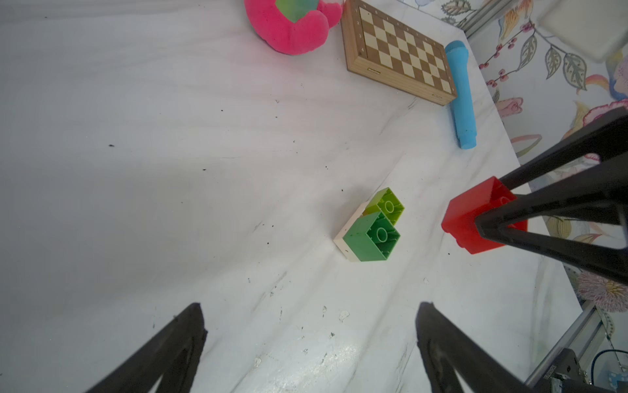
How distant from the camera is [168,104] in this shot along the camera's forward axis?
213 mm

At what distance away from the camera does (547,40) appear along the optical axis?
1.741ft

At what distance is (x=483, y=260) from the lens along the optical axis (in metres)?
0.366

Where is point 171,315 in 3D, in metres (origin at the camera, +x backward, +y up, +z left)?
(-0.171, -0.090, 0.108)

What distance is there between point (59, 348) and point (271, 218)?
0.164m

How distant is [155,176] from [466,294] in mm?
417

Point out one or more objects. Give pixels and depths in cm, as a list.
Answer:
- dark green brick (371,238): 20.1 cm

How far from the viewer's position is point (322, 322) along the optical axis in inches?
8.68

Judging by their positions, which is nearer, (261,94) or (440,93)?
(261,94)

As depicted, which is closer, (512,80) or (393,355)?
(393,355)

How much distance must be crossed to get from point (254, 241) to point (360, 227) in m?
0.105

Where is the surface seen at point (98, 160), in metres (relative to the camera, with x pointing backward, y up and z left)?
(-0.177, 0.023, 0.171)

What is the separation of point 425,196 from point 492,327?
0.676 feet

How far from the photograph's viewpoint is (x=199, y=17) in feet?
0.836

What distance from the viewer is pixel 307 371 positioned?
0.663ft

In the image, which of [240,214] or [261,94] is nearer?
[240,214]

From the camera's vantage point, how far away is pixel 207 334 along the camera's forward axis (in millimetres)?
177

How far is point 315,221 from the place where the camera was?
0.248m
